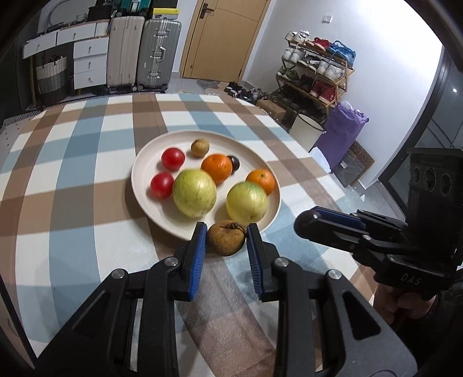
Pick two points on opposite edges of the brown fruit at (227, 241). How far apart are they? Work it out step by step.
Actual span ≈ 2.9 cm
Endpoints: (227, 219), (227, 256)
Span in the image = 256 - 219 = 37 px
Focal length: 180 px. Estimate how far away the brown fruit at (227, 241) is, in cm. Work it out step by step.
Distance from the camera = focal length * actual span / span in the image = 180 * 2.9 / 37 = 14.1 cm
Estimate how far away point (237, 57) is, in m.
2.280
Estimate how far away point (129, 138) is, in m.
0.318
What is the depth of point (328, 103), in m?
1.383
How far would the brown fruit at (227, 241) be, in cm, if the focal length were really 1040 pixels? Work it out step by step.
Distance from the camera = focal length * actual span / span in the image = 1040 * 2.9 / 37 = 81.5 cm
